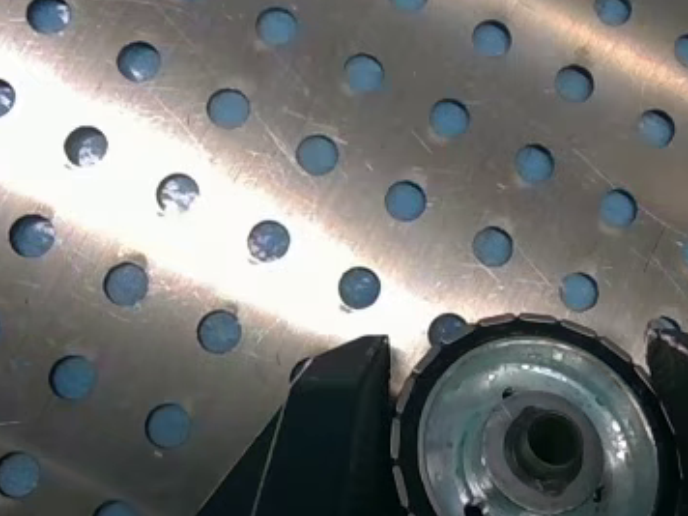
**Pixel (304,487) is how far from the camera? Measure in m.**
0.068

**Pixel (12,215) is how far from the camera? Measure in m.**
0.122

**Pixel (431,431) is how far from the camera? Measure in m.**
0.087

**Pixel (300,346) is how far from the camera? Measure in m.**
0.122

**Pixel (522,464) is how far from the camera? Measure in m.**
0.084

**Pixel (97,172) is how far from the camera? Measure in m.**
0.125

